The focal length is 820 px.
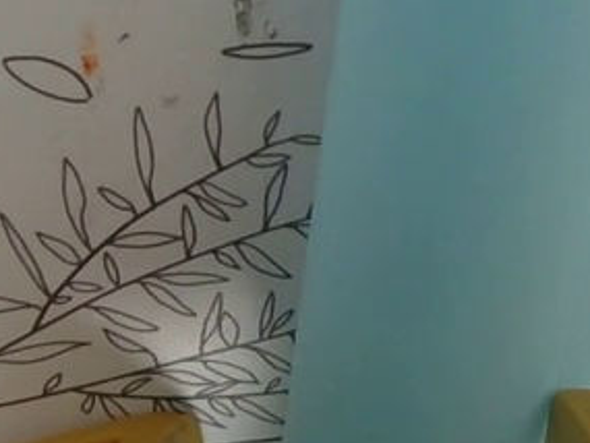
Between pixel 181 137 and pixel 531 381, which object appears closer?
pixel 181 137

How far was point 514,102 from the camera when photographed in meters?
0.08

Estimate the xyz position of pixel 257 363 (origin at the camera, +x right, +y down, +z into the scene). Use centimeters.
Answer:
(-0.4, 1.5, 9.1)

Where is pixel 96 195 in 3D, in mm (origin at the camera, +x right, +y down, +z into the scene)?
(-18, -3, 77)

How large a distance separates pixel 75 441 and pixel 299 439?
26 millimetres

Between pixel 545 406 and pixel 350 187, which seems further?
pixel 545 406

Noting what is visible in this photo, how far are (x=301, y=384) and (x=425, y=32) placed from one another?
0.04 m

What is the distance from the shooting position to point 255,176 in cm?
7.9

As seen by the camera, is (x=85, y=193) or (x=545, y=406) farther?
(x=545, y=406)

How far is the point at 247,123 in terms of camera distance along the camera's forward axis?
76mm

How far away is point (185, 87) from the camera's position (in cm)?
7.3

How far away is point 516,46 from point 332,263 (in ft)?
0.09

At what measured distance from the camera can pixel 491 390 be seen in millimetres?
97

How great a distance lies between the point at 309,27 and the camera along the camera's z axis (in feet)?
0.24

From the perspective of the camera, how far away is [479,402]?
0.322ft

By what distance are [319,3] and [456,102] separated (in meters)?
0.02

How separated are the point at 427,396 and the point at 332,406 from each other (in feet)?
0.04

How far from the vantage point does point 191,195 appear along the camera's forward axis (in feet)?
0.26

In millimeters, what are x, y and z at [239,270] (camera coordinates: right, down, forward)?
(-6, 5, 84)

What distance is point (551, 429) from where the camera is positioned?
9.3 cm
